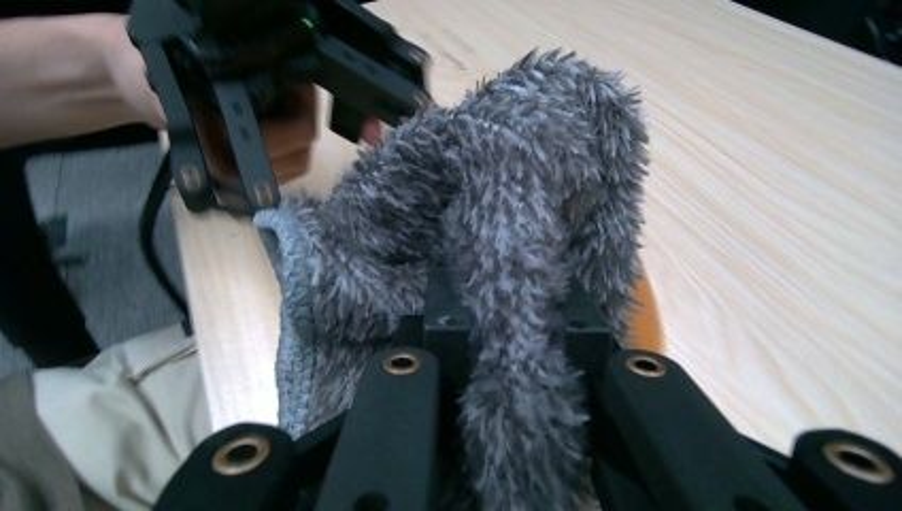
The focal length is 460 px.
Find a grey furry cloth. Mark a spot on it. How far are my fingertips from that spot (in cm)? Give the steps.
Where the fingertips would meet: pixel (486, 282), depth ≈ 11.2 cm
Grey furry cloth: pixel (496, 190), depth ≈ 8.3 cm
Forward = object depth - fingertip depth = 8.3 - 11.2 = -2.9 cm
Right of the fingertips ≈ 0.0 cm
Down from the fingertips ≈ -1.8 cm
Distance = √(forward² + right² + down²) = √((-2.9)² + 0.0² + (-1.8)²) = 3.4 cm
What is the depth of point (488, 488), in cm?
6.8
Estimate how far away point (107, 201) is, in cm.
135.6
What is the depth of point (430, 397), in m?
0.062
